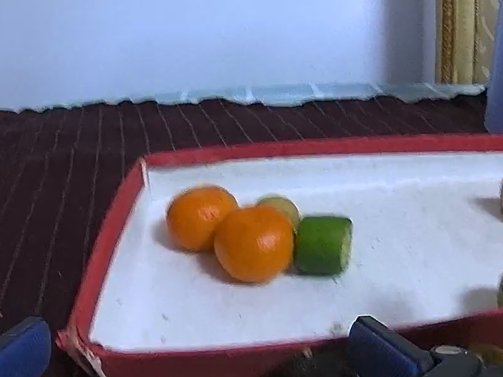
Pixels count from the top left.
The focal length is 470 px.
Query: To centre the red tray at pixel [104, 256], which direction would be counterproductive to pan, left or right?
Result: right
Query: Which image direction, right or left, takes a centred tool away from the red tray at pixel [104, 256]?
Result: right
